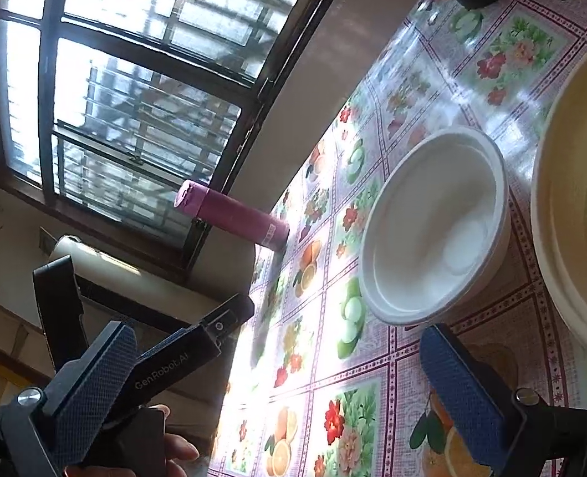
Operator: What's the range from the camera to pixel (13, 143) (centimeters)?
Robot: 169.0
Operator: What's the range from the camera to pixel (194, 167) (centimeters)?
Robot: 173.9
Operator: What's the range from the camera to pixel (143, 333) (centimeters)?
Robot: 197.9
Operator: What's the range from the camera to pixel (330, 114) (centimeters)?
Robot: 126.2
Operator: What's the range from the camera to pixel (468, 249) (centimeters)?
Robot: 20.6
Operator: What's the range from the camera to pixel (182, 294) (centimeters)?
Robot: 204.6
